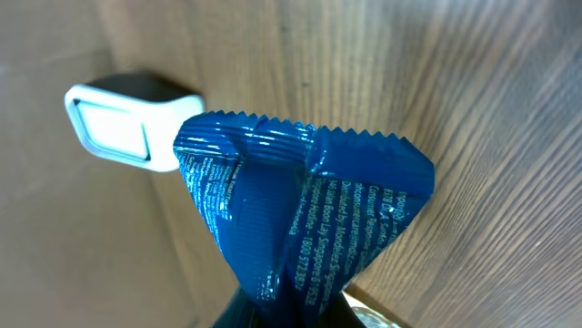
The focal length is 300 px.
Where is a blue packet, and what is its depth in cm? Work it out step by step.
Location: (310, 194)
Edges: (213, 112), (369, 263)
Size in pixels = √((369 − 213)² + (263 − 112)²) = 217 px
True size ≈ 5.7 cm
Distance = focal length × true size ÷ size in pixels = 300 × 5.7 ÷ 217 = 7.9 cm
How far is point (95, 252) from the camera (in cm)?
49.7
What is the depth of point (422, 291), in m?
0.302
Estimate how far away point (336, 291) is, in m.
0.065
